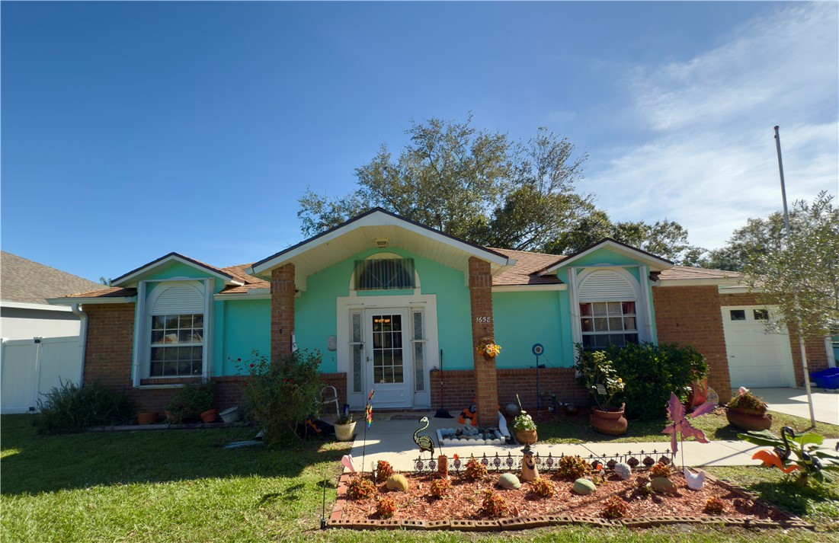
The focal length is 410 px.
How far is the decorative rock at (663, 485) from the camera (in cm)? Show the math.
Opposite edges: (650, 485), (676, 486)
Real size ≈ 28.9 cm
Size in the image = √((676 - 650)² + (486 - 485)²) = 26 px
Distance = focal length × real size / size in the image = 410 × 28.9 / 26 = 455.7 cm
